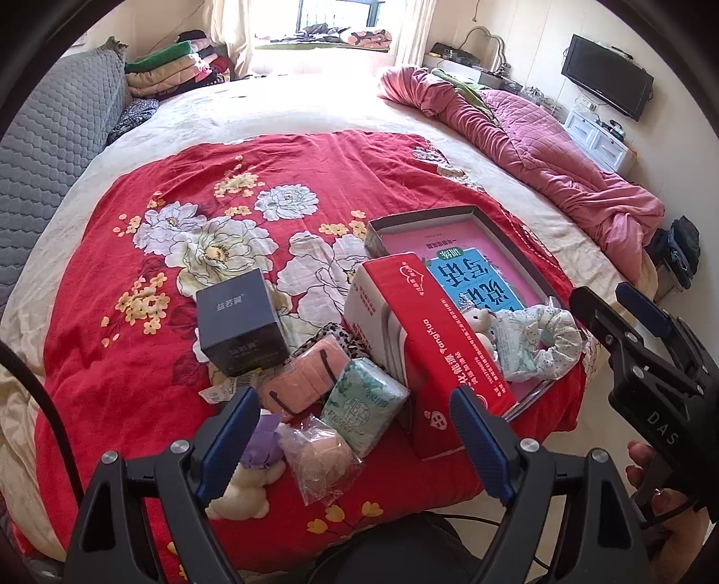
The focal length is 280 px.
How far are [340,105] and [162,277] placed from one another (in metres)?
0.877

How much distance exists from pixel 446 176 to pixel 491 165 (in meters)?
0.268

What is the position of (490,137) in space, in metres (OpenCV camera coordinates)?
(0.433, -0.573, 0.682)

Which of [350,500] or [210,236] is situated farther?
[210,236]

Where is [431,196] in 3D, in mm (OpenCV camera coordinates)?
(143, -226, 482)

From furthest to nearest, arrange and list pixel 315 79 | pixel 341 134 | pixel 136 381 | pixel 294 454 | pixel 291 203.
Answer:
pixel 315 79
pixel 341 134
pixel 291 203
pixel 136 381
pixel 294 454

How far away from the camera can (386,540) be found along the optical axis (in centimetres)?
20.1

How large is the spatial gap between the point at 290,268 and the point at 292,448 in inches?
8.71

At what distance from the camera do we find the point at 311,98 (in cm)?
83.2

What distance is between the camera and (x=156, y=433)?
211mm

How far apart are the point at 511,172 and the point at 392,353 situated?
0.771 meters

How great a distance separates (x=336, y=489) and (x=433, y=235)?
372 mm

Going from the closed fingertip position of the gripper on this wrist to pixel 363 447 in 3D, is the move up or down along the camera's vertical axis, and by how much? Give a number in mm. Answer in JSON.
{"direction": "down", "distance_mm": 78}

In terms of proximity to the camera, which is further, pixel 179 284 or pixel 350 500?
pixel 179 284

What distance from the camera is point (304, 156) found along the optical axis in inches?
20.68

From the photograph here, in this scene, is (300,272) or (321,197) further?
(321,197)

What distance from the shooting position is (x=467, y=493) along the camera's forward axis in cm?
24.7

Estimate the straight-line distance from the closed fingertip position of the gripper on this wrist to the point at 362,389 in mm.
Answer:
84

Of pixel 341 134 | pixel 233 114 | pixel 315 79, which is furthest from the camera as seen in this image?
pixel 315 79

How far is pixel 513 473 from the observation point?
63 millimetres

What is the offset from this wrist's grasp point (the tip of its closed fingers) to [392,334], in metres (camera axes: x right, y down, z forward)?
(0.029, -0.019, 0.093)

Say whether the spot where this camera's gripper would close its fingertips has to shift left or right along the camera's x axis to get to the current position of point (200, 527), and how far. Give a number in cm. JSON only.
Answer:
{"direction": "left", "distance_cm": 3.7}

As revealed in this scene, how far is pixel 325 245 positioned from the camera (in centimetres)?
36.6

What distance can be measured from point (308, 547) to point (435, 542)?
12.6 cm

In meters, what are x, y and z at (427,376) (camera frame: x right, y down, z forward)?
(0.053, 0.047, 0.201)

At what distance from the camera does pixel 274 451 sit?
200 mm

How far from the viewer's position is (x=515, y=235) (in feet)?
1.490
